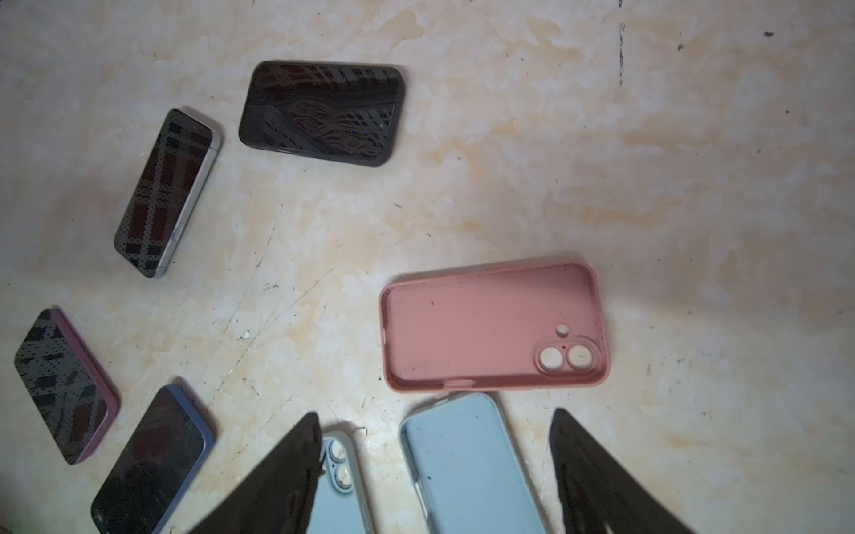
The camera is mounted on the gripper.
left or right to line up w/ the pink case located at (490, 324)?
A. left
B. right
B
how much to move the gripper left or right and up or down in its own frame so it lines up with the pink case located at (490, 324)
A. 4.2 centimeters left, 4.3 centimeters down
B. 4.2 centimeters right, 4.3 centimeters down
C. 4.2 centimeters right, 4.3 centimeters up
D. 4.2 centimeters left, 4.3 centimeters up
B
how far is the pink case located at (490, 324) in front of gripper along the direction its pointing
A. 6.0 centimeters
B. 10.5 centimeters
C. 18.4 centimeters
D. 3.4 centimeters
B
